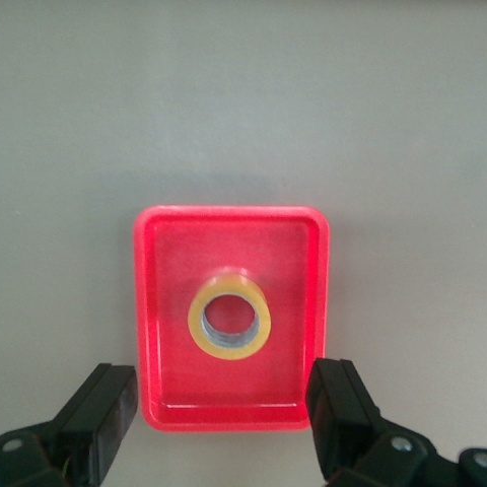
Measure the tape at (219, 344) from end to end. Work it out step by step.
True size ≈ 11.7 cm
Opposite edges: (229, 274), (229, 359)
Size in the image = 359 - 274 = 85 px
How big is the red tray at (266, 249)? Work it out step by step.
True size ≈ 32.9 cm
Opposite edges: (231, 207), (231, 430)
Size in the image = 430 - 207 = 223 px
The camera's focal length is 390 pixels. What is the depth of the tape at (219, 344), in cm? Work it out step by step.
Distance = focal length * true size / size in the image = 390 * 11.7 / 85 = 53.7 cm
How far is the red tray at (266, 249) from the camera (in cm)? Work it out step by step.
Distance = focal length * true size / size in the image = 390 * 32.9 / 223 = 57.5 cm
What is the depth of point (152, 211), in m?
0.525
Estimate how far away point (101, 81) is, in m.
0.521
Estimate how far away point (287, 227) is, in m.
0.559
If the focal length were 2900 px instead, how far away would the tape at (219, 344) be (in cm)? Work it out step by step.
Distance = focal length * true size / size in the image = 2900 * 11.7 / 85 = 399.2 cm
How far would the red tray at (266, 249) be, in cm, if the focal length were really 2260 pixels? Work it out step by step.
Distance = focal length * true size / size in the image = 2260 * 32.9 / 223 = 333.4 cm
